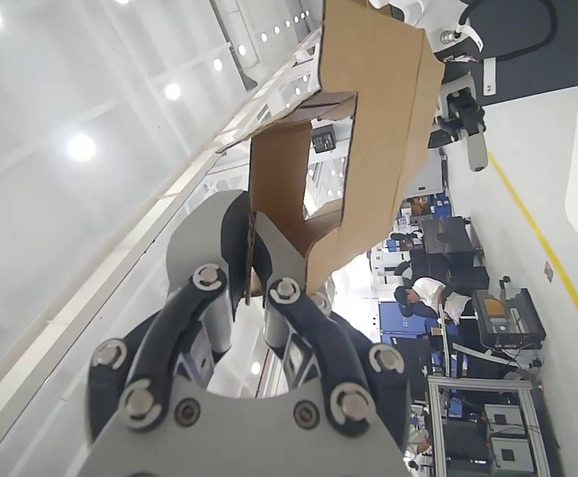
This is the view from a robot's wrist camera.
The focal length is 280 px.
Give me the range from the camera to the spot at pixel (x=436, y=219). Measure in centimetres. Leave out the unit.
471.4
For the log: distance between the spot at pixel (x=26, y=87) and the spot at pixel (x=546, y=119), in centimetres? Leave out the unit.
617.1
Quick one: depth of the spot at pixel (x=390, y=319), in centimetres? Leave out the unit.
624.5
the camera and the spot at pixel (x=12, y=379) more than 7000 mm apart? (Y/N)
N
